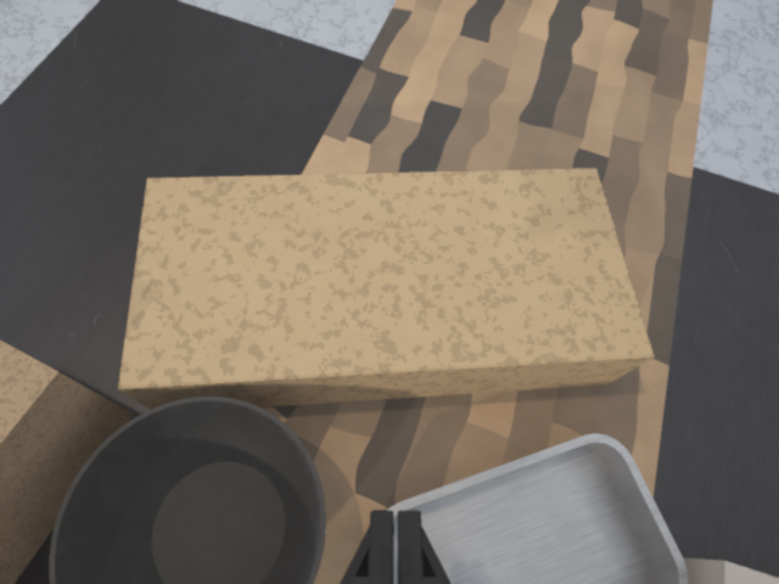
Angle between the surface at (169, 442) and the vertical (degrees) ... 26°
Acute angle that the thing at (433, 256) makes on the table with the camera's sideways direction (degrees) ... 5°
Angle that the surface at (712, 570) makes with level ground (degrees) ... 90°
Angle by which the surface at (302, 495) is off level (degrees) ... 59°
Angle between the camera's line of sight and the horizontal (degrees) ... 65°
